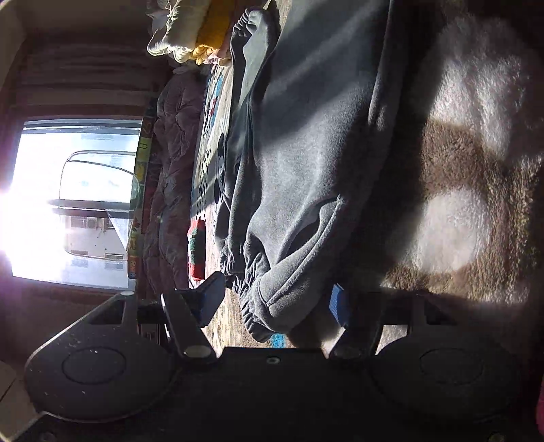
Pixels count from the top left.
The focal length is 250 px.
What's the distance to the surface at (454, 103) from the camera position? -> about 7.6 cm
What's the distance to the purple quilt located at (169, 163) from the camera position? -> about 154.2 cm
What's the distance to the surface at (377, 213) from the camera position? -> about 12.1 cm
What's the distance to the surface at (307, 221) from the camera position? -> about 13.8 cm
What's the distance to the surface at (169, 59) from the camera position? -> about 146.6 cm
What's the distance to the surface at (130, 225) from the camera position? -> about 161.4 cm
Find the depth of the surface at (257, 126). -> about 22.8 cm
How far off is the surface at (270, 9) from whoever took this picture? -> about 32.5 cm
